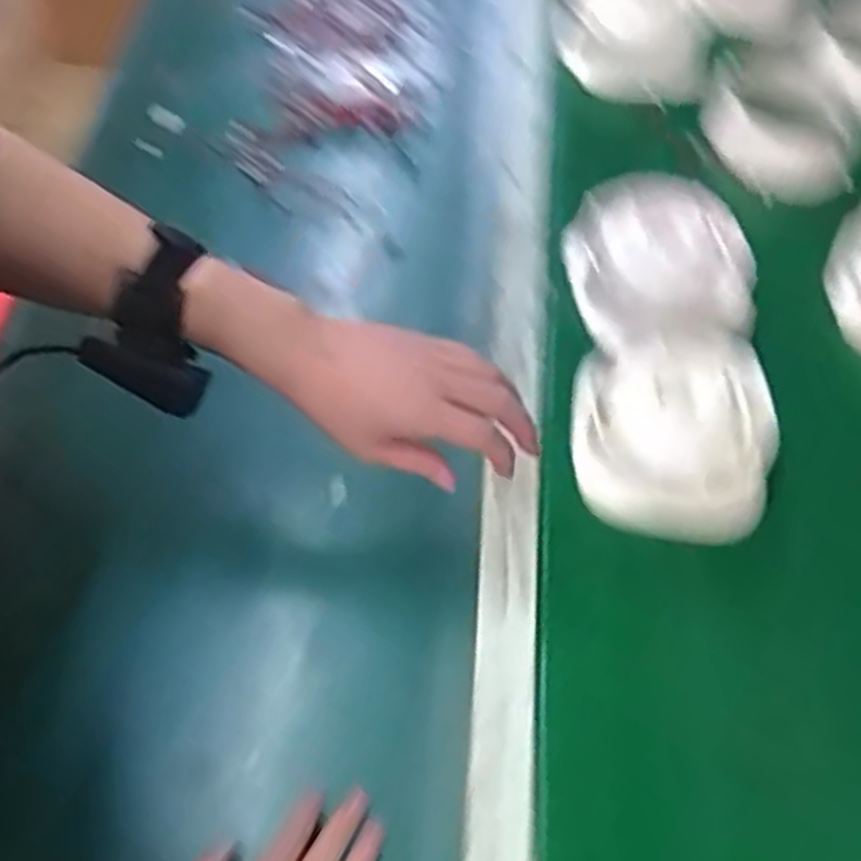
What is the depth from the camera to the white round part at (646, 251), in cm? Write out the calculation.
Opposite edges: (561, 259), (755, 260)
True span parallel to the image plane ≈ 15.8 cm
Span in pixels = √((755 − 561)² + (260 − 259)²) = 194 px
Focal length ≈ 890 px
Depth = focal length × true span / span in pixels = 890 × 15.8 / 194 = 72.5 cm
